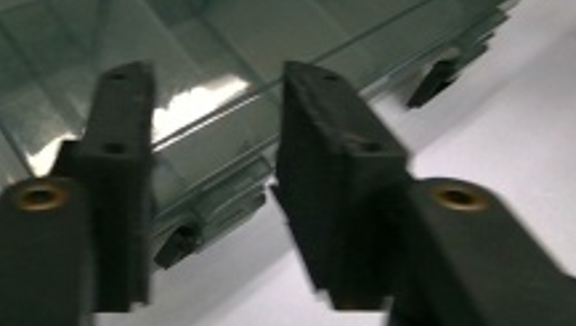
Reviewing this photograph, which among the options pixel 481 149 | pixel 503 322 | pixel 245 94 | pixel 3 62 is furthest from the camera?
pixel 481 149

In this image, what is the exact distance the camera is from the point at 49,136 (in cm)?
11.7

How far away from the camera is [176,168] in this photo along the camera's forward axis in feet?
0.411

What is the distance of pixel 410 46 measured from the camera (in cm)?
17.8

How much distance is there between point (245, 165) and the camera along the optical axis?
0.136 metres

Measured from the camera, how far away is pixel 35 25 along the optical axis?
13.0 cm

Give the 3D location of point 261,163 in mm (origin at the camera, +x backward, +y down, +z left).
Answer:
(-139, 0, 7)

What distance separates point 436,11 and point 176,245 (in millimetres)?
112

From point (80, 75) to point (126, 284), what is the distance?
0.068 meters

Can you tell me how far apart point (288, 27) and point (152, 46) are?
0.047m

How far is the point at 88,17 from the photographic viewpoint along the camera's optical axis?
0.139m

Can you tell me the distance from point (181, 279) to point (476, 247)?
11.0cm

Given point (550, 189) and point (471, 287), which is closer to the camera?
point (471, 287)

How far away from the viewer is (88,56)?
0.133 meters

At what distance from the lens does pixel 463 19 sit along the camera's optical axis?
19.4cm

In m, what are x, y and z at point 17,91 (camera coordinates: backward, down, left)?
(-0.119, -0.016, 0.060)

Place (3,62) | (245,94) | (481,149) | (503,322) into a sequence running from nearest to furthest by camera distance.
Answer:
(503,322)
(3,62)
(245,94)
(481,149)

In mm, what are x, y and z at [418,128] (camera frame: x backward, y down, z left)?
(-226, -13, -47)

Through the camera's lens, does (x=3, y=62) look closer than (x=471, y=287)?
No

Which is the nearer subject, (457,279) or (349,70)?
(457,279)

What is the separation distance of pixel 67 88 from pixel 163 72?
2.5 cm

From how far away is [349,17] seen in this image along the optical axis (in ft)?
0.587
